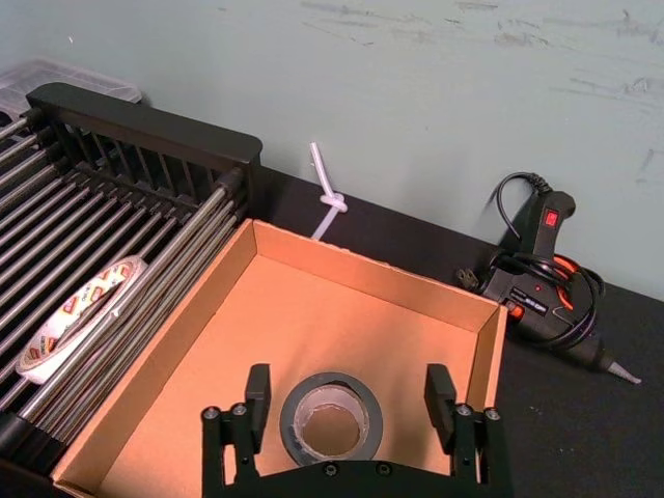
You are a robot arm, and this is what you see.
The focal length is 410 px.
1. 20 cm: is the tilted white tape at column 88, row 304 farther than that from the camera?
yes
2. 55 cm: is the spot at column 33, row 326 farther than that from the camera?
no
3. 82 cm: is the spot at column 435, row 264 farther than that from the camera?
no
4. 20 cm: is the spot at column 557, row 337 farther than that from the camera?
yes
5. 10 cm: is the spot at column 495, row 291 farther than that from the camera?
yes
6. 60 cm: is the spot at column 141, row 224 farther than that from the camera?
no
